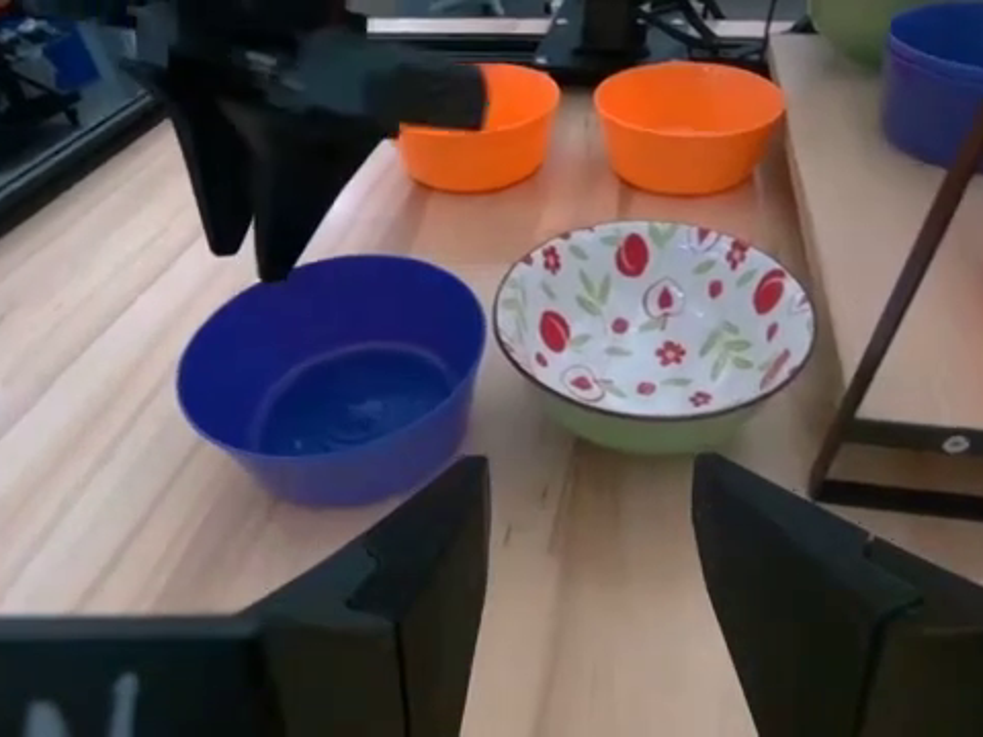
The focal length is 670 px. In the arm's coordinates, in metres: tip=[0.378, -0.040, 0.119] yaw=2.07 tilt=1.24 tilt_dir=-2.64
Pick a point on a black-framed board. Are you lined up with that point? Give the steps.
Black-framed board: pixel (981, 412)
Going straight down, the gripper lands: below the picture
Error right in the picture ~ 0.137 m
Error up in the picture ~ 0.090 m
Picture right, in the arm's axes = (cos(yaw), sin(yaw)) = (cos(2.07), sin(2.07)) = (-0.479, 0.878)
Picture up, in the arm's axes = (-sin(yaw), cos(yaw)) = (-0.878, -0.479)
Move = error right * picture right + error up * picture up = 0.137 * (-0.479, 0.878) + 0.090 * (-0.878, -0.479) = (-0.145, 0.077) m
Target = tip + move = (0.378, -0.040) + (-0.145, 0.077) = (0.233, 0.037) m
Distance to move = sqrt((-0.145)**2 + 0.077**2) = 0.164 m
Lined up (within 0.02 m)? 0.164 >= 0.02, so no
